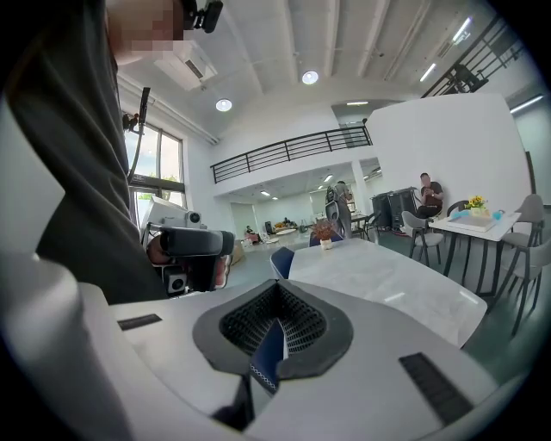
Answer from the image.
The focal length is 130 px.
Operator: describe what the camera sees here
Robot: A fisheye view from a gripper in a bright, high-ceilinged room with white tables, grey chairs, a railed upper level and a few people around.
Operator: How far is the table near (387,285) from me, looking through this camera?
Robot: The depth is 0.40 m.
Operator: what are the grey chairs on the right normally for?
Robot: They're for sitting on.
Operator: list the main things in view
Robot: gripper, tables, chairs, potted plants, railing, window, ceiling lights, people
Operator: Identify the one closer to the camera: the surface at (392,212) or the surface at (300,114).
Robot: The surface at (392,212) is the nearer one.
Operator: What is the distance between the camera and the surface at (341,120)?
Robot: It's 4.99 m away.
